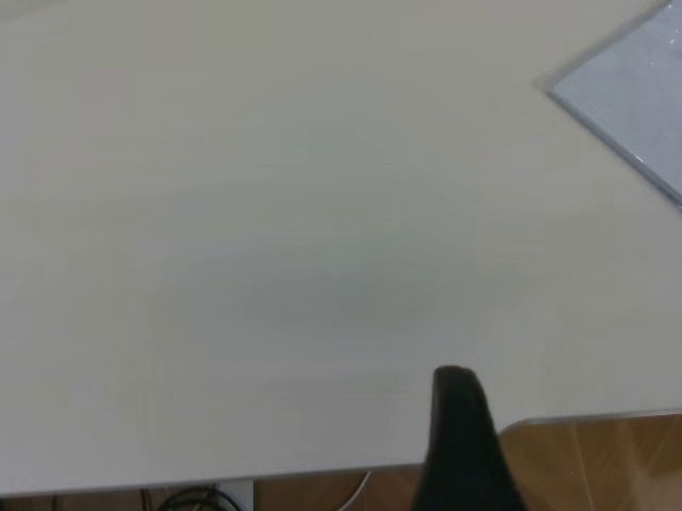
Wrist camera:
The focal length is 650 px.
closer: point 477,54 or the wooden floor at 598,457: point 477,54
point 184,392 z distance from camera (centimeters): 46.7
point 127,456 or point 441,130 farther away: point 441,130
